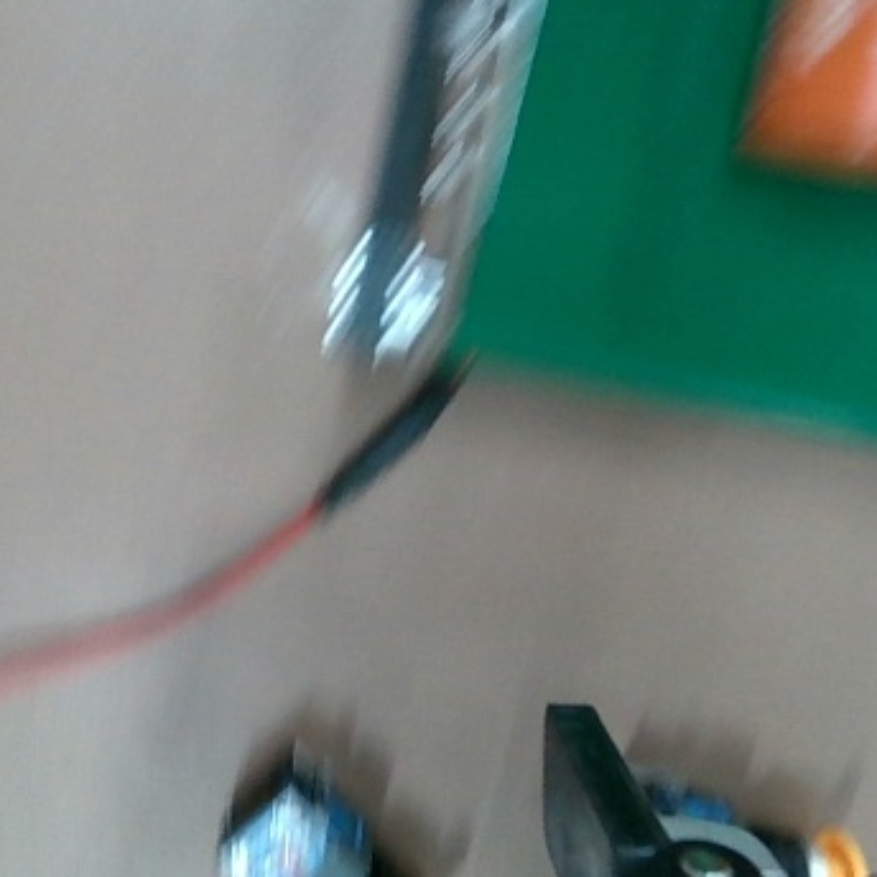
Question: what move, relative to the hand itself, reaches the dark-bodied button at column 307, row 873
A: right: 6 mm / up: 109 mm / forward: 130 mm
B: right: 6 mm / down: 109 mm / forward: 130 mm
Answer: B

